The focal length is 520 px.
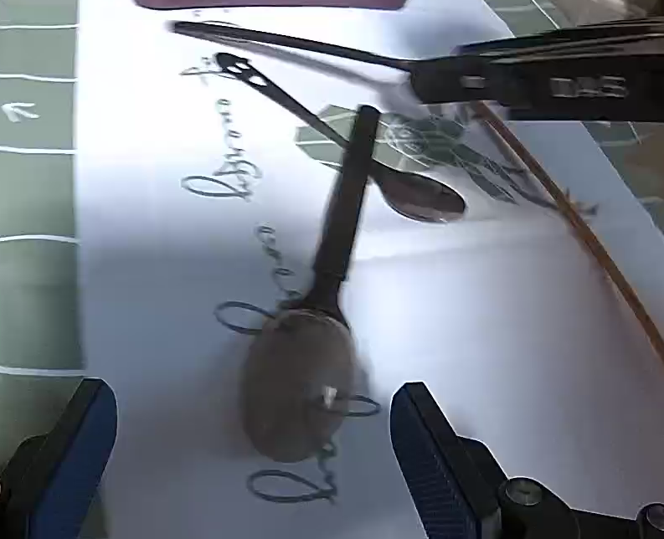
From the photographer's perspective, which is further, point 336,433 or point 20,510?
point 336,433

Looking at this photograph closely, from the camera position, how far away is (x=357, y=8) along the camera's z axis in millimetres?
297

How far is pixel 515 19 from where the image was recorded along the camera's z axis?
355 millimetres

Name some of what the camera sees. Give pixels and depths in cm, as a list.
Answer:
- black-handled spoon (316,320): 15.7 cm
- smaller dark spoon (382,171): 21.8 cm
- wooden chopstick (608,262): 23.0 cm

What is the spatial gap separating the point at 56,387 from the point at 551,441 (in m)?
0.163

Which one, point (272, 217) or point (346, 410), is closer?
point (346, 410)

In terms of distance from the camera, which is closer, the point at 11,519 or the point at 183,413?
the point at 11,519

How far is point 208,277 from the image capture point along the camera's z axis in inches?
6.30

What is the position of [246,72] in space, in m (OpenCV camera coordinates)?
(-0.039, -0.095, 0.231)

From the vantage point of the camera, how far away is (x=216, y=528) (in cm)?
12.2

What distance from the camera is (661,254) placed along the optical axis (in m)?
0.253

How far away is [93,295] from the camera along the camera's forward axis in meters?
0.142

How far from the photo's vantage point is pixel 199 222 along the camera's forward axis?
0.570 feet

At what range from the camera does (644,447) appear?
0.177 m

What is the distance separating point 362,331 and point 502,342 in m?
0.056

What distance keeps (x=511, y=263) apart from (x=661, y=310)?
0.101m

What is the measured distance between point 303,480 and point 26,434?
0.077 metres

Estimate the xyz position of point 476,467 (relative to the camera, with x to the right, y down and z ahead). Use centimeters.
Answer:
(2.7, 3.5, 8.5)
